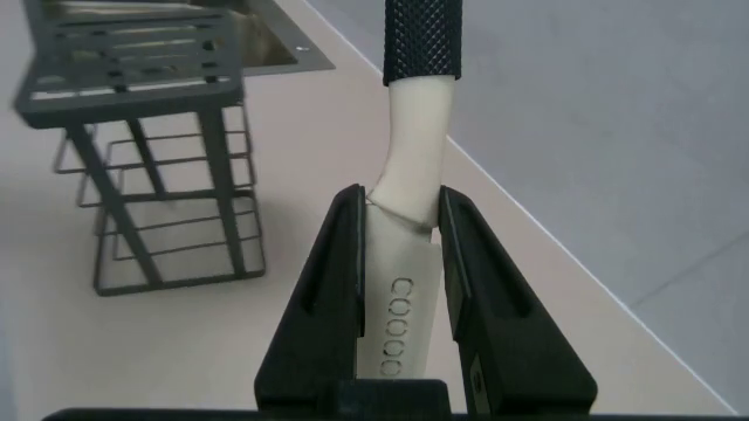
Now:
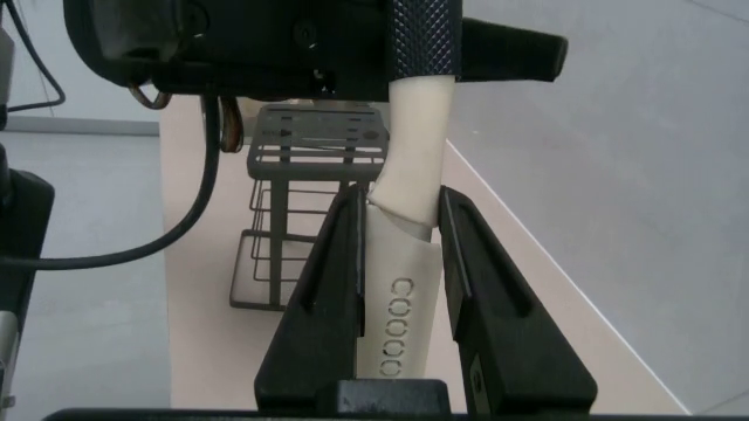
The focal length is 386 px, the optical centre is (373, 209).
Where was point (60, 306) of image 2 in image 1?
out of view
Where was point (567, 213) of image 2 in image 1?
[499, 122]
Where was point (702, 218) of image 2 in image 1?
[638, 105]
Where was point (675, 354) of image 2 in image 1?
[616, 254]
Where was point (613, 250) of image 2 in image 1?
[550, 156]
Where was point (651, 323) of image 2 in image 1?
[591, 226]
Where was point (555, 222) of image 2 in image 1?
[488, 134]
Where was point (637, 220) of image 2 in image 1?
[571, 118]
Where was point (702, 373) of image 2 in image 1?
[641, 269]
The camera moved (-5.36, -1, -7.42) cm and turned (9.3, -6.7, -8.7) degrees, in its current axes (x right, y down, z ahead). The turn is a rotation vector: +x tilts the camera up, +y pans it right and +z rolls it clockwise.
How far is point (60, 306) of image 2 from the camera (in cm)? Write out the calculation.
Match in image 1: out of view, so can't triangulate
Depth ≈ 114.3 cm
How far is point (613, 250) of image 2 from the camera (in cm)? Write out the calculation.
Match in image 1: (550, 156)
Lens distortion: small
Without the rotation = (550, 156) rotated by (-9.3, 6.7, 8.7) degrees = (609, 250)
Shift in x = 609 - 613 = -4 px, too small to triangulate
Depth ≈ 55.4 cm
